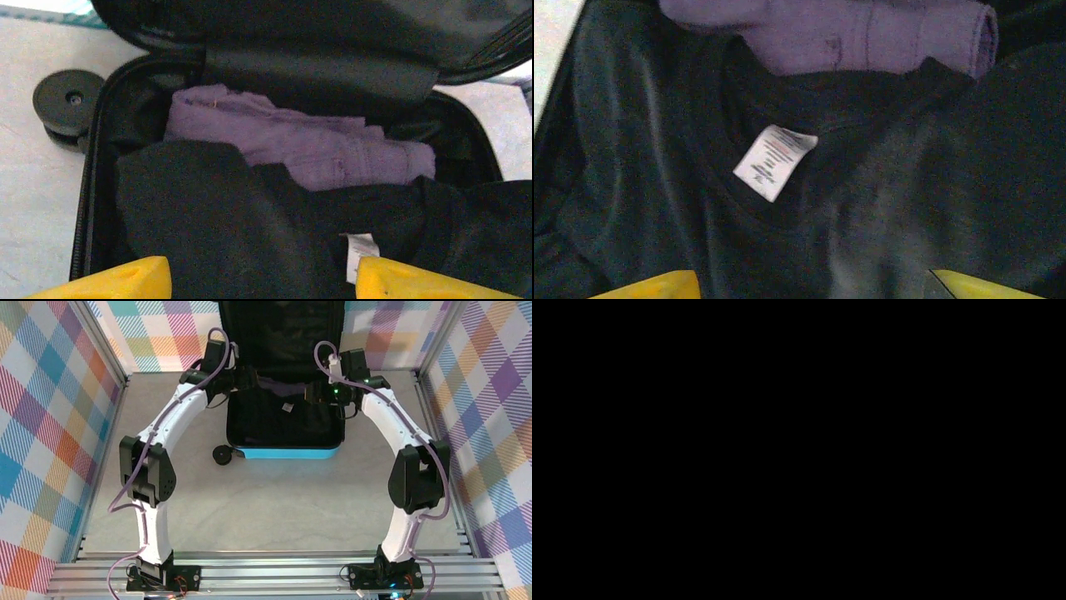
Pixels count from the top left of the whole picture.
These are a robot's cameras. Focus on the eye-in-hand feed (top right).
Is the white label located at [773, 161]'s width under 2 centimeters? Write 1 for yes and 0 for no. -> 0
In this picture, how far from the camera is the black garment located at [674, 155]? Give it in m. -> 0.235 meters
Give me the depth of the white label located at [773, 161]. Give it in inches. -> 8.8 inches
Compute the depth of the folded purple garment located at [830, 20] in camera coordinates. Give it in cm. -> 25.0 centimeters
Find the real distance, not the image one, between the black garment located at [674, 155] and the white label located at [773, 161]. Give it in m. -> 0.063 meters
